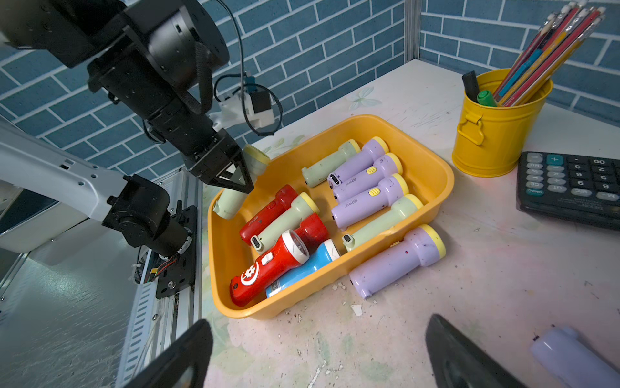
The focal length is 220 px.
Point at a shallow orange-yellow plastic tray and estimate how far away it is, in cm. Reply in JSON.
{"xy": [427, 173], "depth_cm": 33.2}
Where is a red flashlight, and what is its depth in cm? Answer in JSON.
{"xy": [287, 194], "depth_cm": 38.8}
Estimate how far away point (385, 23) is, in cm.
63.1
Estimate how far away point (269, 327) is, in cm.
31.0
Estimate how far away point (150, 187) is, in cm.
36.9
